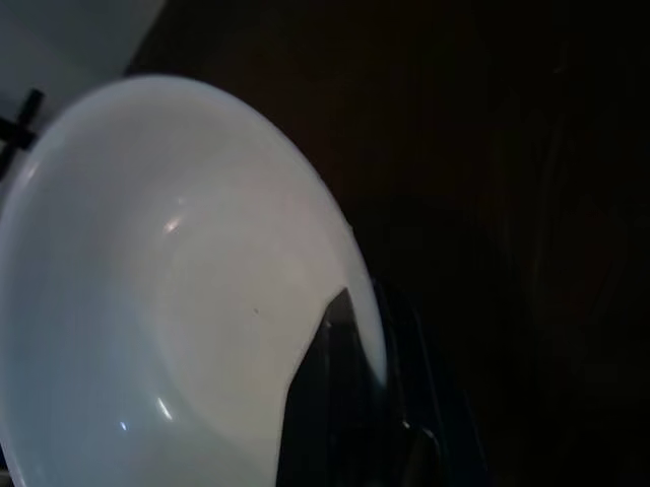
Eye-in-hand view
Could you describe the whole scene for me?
A glossy white bowl fills much of the left side of this dim photo, with a dark gripper finger reaching over its rim at the lower middle. The right side is a very dark, brownish surface with little visible detail. In the upper left there is a greyish area and a small black object partly hidden by the bowl.
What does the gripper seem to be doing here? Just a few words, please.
Gripping a bowl by its rim
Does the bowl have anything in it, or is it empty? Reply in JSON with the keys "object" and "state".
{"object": "bowl", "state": "empty"}
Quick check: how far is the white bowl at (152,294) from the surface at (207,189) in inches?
2.0
